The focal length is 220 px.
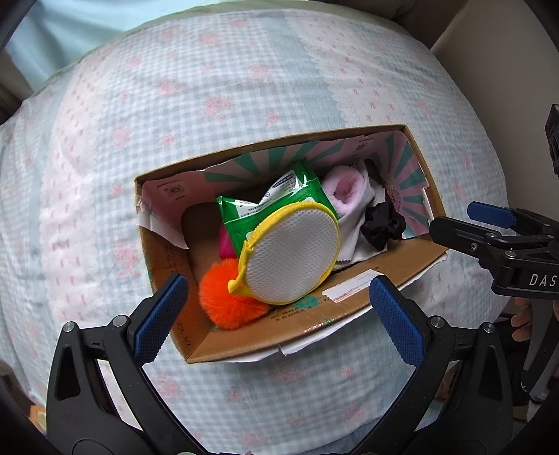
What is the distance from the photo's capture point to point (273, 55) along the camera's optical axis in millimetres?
328

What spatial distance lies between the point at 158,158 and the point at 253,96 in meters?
0.174

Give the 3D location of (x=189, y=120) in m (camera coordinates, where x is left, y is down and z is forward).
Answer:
(0.136, -0.145, 0.283)

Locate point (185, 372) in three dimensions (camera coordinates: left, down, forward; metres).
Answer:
(0.128, 0.212, 0.214)

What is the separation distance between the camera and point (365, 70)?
1.155ft

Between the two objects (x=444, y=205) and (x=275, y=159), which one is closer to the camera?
(x=275, y=159)

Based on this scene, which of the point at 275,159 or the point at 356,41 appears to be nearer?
the point at 275,159

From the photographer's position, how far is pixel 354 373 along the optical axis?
0.789 feet

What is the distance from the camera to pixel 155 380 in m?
0.202

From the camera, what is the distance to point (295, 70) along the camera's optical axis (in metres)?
0.326

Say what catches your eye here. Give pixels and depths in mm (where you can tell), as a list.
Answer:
- green wipes pack [279,199]: 211 mm
- orange pompom [227,298]
- yellow-rimmed mesh pouch [291,253]
- cardboard box [353,298]: 185 mm
- bed [209,104]: 291 mm

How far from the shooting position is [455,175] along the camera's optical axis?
339 millimetres

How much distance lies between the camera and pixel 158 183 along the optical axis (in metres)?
0.179

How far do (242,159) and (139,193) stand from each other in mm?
102

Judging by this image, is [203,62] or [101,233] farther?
[203,62]

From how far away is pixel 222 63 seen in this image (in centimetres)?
31.0

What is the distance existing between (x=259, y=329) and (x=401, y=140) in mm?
274

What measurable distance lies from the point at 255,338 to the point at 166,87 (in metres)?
0.393
